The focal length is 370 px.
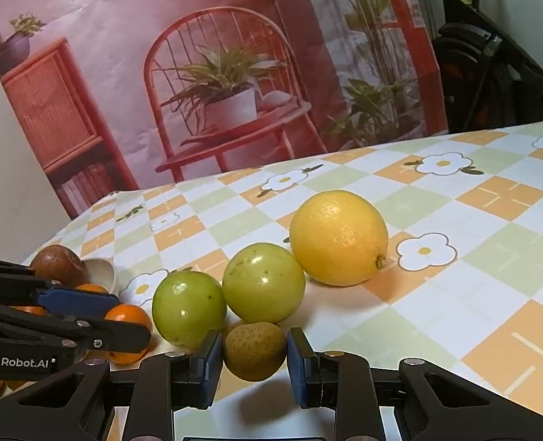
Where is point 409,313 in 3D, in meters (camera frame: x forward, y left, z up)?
(0.180, -0.074, -0.048)

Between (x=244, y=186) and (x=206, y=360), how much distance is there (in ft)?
1.18

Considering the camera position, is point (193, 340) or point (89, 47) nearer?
point (193, 340)

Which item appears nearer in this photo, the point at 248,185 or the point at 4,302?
the point at 4,302

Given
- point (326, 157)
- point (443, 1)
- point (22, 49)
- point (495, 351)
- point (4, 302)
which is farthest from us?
point (443, 1)

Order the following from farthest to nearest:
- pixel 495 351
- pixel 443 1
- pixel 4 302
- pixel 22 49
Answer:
pixel 443 1
pixel 22 49
pixel 4 302
pixel 495 351

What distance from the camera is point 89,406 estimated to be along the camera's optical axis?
0.212ft

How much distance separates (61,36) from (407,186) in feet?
2.90

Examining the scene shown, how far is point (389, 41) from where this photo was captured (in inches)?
39.83

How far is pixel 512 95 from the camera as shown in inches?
37.11

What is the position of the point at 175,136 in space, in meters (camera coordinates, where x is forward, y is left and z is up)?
(0.923, 0.247, 0.221)

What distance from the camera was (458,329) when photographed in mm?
157

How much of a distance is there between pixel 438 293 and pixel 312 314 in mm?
74

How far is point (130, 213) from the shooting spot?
0.53 m

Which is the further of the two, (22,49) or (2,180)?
(2,180)

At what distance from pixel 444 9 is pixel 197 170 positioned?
1006 millimetres

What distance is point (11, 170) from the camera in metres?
1.05

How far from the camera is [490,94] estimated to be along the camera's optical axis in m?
1.01

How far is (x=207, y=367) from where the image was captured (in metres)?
0.10

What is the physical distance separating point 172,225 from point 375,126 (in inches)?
34.05

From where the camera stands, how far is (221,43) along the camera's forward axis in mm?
876

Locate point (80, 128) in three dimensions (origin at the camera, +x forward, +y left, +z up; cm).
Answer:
(82.2, 47.9, 24.4)

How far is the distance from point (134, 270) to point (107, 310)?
122 mm
